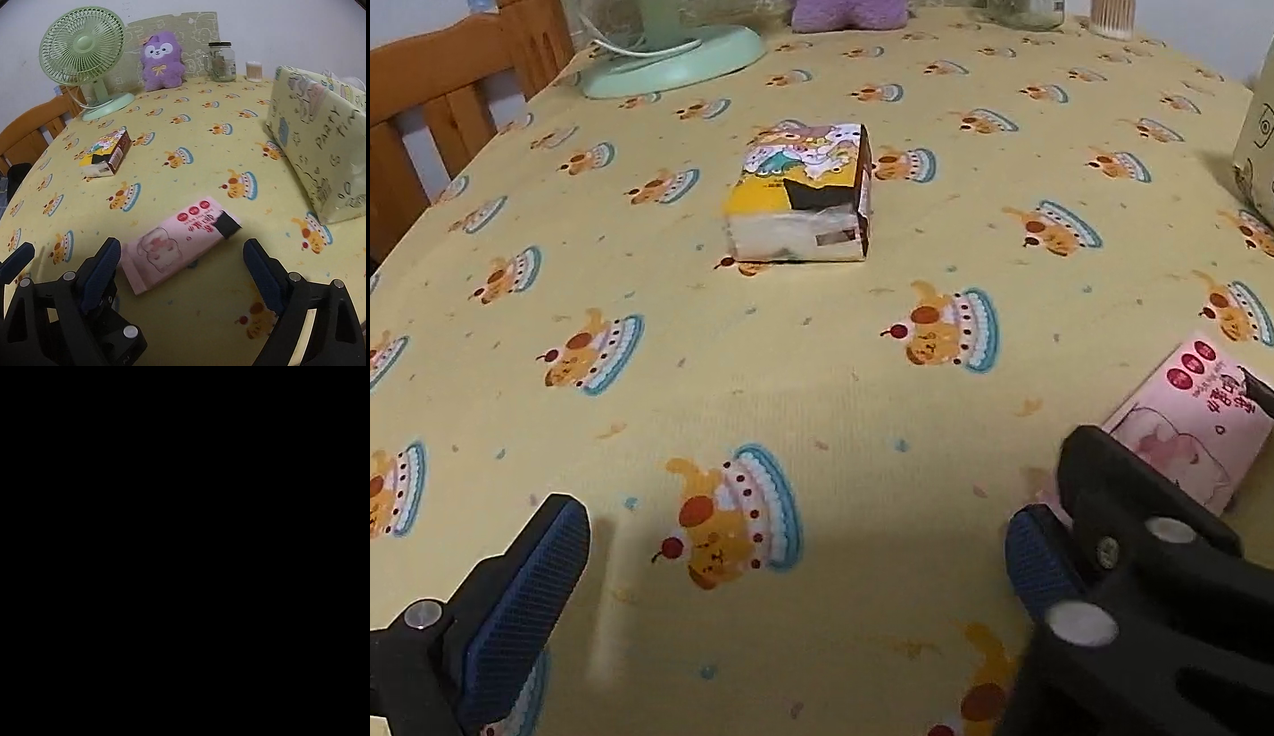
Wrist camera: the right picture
what depth is the surface at (420,432) at
about 15.4 centimetres
what depth is the surface at (788,723) at
about 9.4 centimetres
what depth is the surface at (1199,492) at
about 11.0 centimetres
